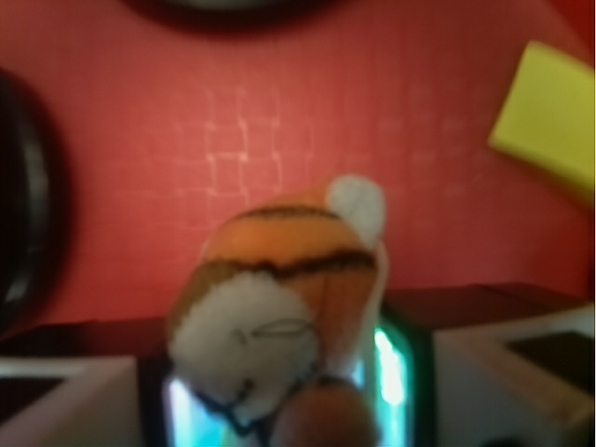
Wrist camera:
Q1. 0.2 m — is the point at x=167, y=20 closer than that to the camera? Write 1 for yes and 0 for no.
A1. 1

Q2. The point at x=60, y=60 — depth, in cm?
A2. 7.8 cm

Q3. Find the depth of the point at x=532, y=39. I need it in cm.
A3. 7.2 cm

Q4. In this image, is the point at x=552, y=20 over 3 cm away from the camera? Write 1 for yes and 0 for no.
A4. 1

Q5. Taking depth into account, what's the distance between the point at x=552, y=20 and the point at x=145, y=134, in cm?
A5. 11.4 cm

